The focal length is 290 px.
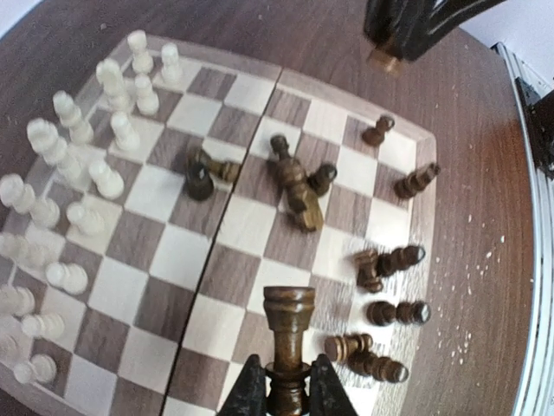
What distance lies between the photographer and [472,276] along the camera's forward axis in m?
0.221

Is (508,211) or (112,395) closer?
(112,395)

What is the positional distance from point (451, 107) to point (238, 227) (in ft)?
0.923

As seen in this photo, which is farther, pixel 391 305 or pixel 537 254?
pixel 537 254

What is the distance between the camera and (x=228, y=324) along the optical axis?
0.487 ft

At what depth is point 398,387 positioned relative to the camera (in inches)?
6.14

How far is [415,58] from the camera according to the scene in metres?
0.101

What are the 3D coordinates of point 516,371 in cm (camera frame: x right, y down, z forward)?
(23.4, 15.6, 20.2)

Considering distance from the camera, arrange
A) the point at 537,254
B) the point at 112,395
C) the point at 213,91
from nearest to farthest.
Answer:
the point at 112,395 < the point at 213,91 < the point at 537,254

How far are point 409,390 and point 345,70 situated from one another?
0.289 metres

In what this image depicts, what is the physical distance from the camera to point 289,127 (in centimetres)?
19.4

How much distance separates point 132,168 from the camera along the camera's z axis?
16.3 cm

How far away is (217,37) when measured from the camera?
0.243 metres

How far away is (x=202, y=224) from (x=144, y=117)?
88 millimetres

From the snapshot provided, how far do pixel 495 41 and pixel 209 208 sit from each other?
0.638 metres

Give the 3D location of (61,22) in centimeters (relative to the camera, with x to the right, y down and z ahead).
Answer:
(-26.0, -22.6, 21.8)

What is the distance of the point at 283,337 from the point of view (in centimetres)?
8.8

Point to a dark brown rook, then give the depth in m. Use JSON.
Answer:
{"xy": [289, 325], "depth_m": 0.088}
